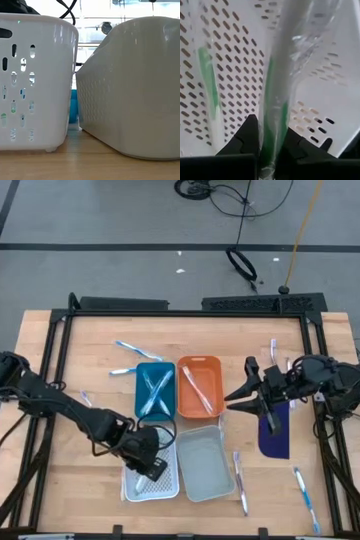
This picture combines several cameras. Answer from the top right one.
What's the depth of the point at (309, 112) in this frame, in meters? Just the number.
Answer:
0.180
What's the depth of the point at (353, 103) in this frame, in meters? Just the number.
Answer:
0.152
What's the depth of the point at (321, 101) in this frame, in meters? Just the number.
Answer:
0.173
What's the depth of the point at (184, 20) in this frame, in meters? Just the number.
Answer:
0.114
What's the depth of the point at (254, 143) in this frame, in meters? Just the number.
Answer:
0.069
